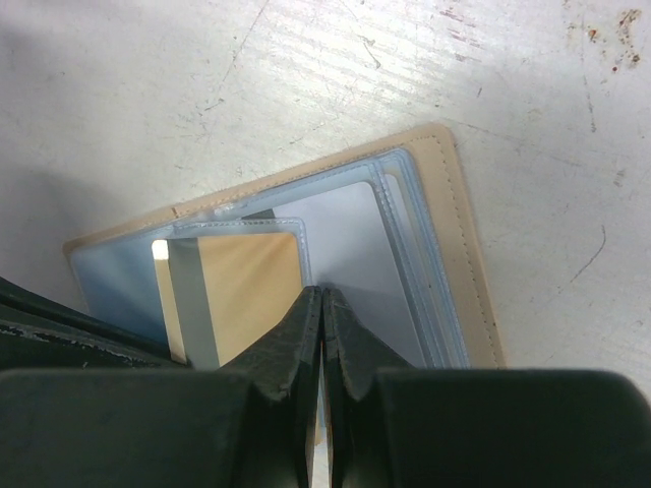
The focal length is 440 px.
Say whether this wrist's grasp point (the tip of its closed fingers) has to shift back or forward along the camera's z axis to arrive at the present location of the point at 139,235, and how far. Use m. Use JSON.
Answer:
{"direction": "forward", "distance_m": 0.024}

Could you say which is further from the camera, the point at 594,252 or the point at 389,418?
the point at 594,252

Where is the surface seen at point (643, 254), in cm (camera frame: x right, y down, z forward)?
(9.7, 0.3, 13.2)

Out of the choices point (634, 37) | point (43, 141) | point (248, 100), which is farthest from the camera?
point (43, 141)

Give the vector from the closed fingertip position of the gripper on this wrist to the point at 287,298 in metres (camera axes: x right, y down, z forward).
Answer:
(-0.012, 0.001, 0.005)

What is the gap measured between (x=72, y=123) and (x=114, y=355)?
0.297 ft

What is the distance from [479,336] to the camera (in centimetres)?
15.1

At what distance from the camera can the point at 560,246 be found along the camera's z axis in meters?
0.138

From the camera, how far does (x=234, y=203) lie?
6.32 inches

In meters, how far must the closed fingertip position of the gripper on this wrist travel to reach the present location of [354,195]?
0.036

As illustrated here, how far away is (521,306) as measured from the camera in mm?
146

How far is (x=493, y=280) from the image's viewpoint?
14.6 cm

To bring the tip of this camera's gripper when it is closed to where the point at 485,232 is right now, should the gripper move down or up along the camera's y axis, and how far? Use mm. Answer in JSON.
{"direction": "up", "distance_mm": 22}

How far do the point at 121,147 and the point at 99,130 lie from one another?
11 millimetres

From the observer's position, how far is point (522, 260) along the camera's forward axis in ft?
0.466

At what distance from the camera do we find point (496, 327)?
0.150 m

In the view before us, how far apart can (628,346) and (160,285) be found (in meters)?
0.160

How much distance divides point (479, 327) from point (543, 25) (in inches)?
3.73

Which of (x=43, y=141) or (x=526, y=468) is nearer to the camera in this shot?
(x=526, y=468)

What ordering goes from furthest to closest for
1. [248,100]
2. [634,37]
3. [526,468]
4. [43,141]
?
1. [43,141]
2. [248,100]
3. [634,37]
4. [526,468]

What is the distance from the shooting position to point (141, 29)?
0.153 metres

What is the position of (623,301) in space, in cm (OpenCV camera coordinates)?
(9.4, 1.8, 13.7)

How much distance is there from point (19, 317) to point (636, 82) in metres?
0.195

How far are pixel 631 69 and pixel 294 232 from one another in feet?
0.361

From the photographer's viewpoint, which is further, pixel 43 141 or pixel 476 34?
pixel 43 141

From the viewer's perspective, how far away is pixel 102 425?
0.030 meters

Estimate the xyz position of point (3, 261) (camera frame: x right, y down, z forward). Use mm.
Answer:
(-145, 8, 198)
